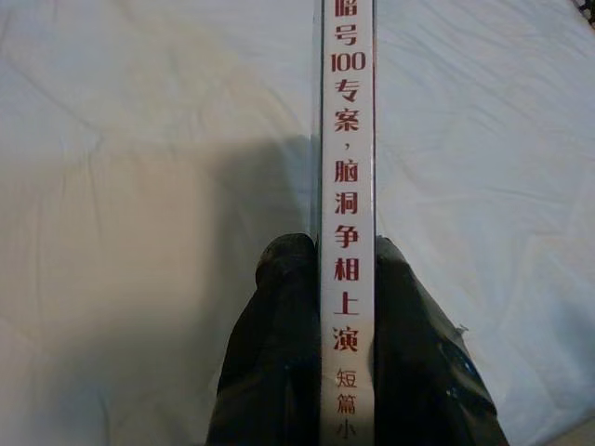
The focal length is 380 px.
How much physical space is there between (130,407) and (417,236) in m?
0.189

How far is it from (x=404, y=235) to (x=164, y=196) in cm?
15.0

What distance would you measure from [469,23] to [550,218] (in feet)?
0.660

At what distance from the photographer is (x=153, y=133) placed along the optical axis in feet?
0.692

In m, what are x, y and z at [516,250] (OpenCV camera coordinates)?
(0.157, 0.015, 0.278)

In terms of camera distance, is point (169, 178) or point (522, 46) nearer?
point (169, 178)

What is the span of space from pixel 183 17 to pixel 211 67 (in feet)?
0.139

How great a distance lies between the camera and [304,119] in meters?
0.251

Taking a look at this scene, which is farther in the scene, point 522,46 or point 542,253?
point 522,46

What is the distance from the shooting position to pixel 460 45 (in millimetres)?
343

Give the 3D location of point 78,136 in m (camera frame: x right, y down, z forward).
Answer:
(-0.115, -0.048, 0.196)

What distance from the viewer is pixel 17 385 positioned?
158mm

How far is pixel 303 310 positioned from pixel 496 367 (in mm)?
232

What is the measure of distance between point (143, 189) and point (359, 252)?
16.3 cm

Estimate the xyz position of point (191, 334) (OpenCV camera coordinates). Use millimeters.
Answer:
(-53, 51, 185)

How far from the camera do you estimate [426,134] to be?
0.287m

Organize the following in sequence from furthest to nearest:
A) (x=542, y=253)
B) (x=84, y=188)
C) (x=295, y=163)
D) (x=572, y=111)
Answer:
1. (x=572, y=111)
2. (x=542, y=253)
3. (x=295, y=163)
4. (x=84, y=188)

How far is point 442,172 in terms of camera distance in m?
0.279

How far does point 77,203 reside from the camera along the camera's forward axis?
185 millimetres

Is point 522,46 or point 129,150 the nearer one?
point 129,150

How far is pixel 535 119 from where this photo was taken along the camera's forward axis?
0.340 metres

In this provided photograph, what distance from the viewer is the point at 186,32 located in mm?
244

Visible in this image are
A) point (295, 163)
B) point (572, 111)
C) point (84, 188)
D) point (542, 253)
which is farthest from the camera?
point (572, 111)
